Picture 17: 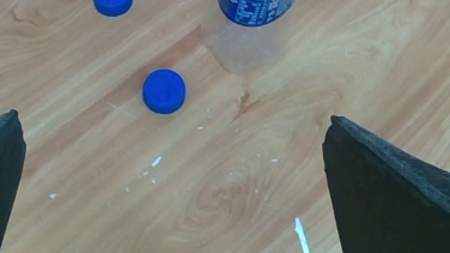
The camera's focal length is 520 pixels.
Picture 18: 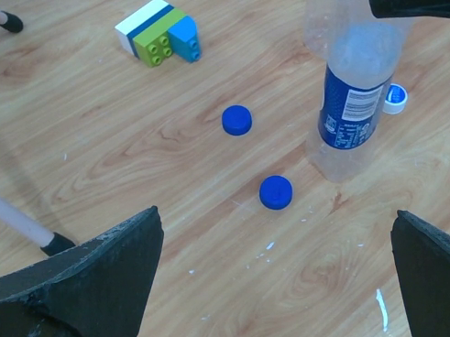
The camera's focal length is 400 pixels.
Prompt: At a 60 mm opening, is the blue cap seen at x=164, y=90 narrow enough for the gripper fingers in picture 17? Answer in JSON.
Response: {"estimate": true}

